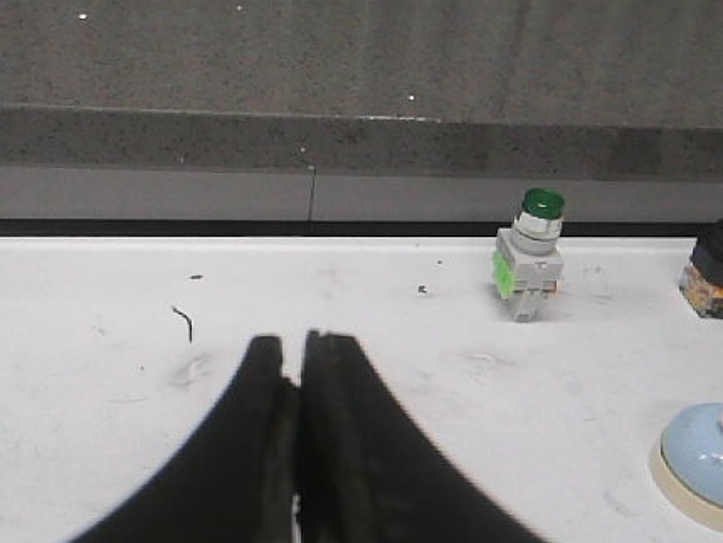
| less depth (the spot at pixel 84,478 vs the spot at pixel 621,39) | The spot at pixel 84,478. |
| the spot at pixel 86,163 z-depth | 51.0 cm. |
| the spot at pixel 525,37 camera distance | 67.5 cm. |
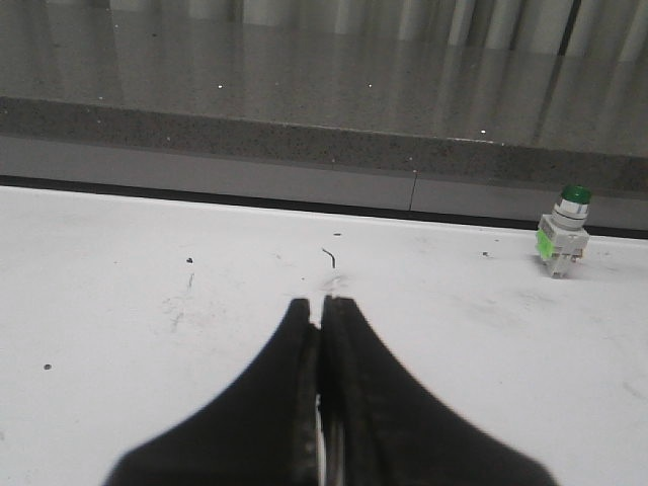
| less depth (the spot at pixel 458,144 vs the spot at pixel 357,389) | The spot at pixel 357,389. |
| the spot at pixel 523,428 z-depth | 30.8 cm. |
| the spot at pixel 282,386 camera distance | 8.0 cm. |
